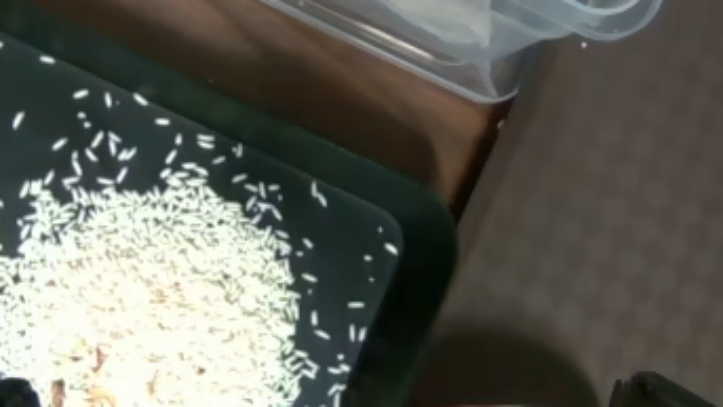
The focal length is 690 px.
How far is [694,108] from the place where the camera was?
338mm

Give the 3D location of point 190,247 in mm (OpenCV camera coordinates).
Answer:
(-71, 18, 281)

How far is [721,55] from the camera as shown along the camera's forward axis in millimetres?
342

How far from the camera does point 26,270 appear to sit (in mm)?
265

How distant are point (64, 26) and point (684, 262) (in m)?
0.294

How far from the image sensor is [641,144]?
330 mm

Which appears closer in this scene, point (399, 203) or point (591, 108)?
point (399, 203)

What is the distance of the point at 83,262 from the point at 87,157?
0.140ft

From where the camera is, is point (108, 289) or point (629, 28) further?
point (108, 289)

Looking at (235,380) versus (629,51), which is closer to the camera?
(235,380)

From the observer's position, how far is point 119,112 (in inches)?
10.87

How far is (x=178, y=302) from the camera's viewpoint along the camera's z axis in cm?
27.8

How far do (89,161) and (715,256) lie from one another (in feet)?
0.951

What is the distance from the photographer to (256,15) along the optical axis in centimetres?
29.2

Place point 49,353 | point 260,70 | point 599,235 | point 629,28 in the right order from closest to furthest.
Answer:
point 629,28 < point 49,353 < point 260,70 < point 599,235

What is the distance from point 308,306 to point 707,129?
21.1cm

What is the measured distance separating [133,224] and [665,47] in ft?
0.855

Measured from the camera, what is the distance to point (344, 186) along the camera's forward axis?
0.963 ft

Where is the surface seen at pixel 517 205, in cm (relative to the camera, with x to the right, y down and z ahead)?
(7.0, 0.1, 31.4)

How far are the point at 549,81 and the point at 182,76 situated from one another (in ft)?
0.547

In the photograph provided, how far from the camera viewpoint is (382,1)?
0.275 meters

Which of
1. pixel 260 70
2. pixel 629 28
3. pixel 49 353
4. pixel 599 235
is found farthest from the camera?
pixel 599 235

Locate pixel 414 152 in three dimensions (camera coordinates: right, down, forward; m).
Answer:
(0.023, -0.023, 0.306)
